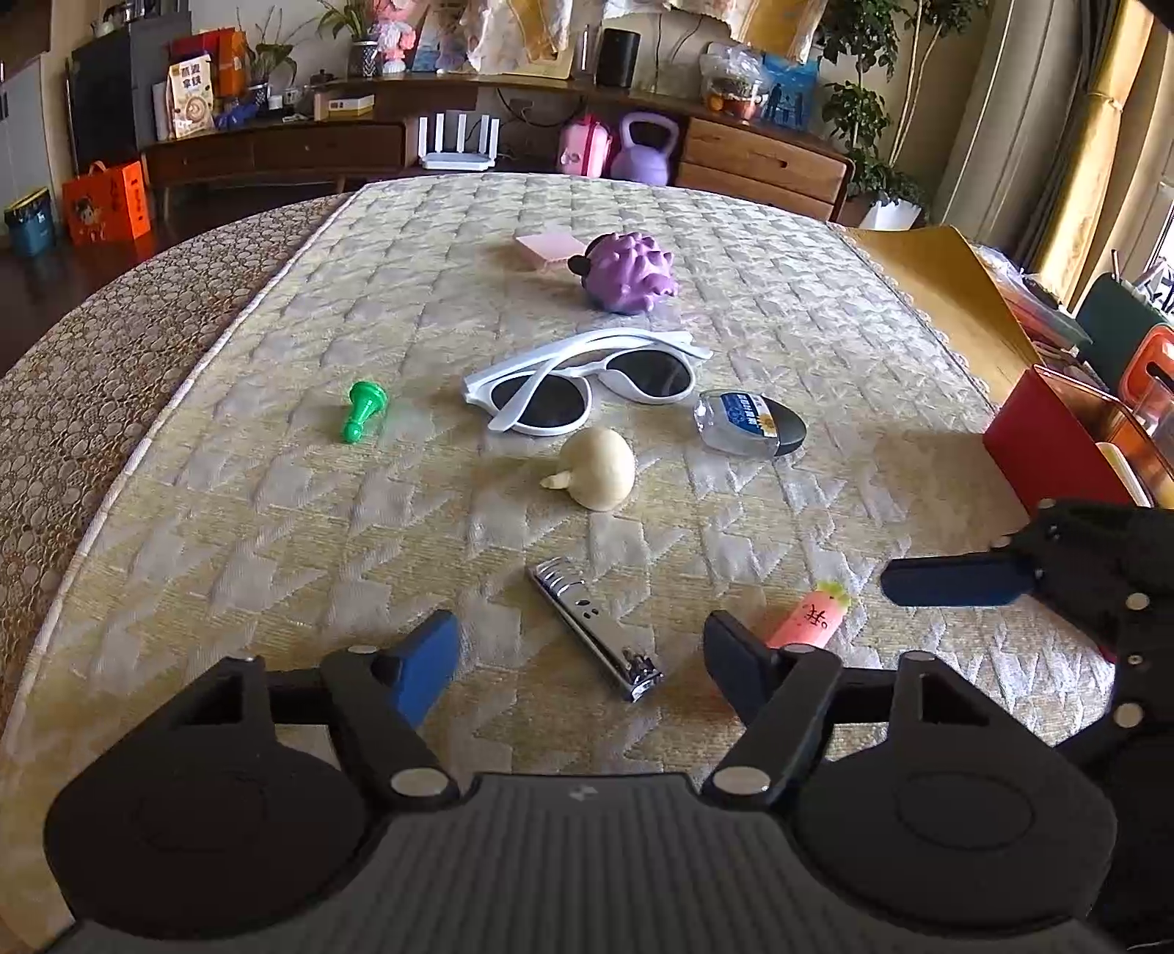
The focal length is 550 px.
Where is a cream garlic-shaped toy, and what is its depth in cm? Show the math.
Pixel: (596, 461)
Edge pixels: (560, 449), (632, 485)
Size in the image = sqrt((632 - 560)^2 + (485 - 449)^2) = 80 px
Real size ≈ 3.0 cm
Depth = focal length * real size / size in the image = 550 * 3.0 / 80 = 20.6 cm
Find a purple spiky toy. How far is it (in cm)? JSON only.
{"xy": [625, 273], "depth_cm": 28.4}
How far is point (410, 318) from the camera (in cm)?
28.2
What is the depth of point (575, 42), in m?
1.32
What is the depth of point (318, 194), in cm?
156.7
